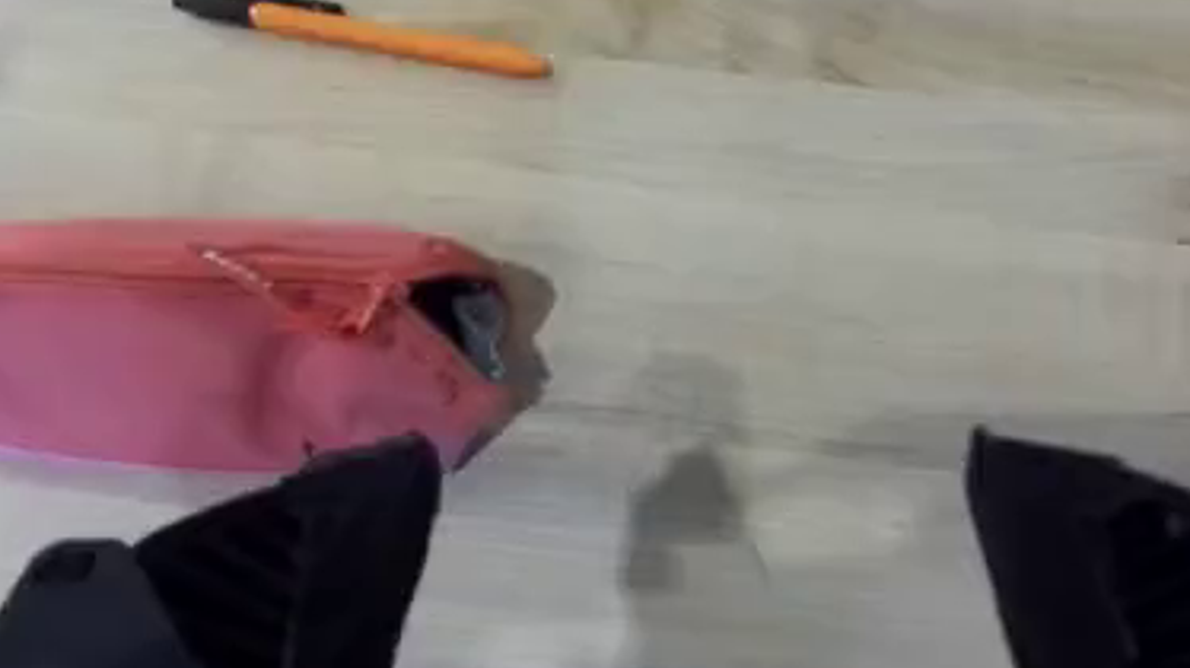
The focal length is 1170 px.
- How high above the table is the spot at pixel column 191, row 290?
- ~3 in
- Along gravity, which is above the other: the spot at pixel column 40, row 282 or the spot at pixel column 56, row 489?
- the spot at pixel column 40, row 282
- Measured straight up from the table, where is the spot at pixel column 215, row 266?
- ~4 in
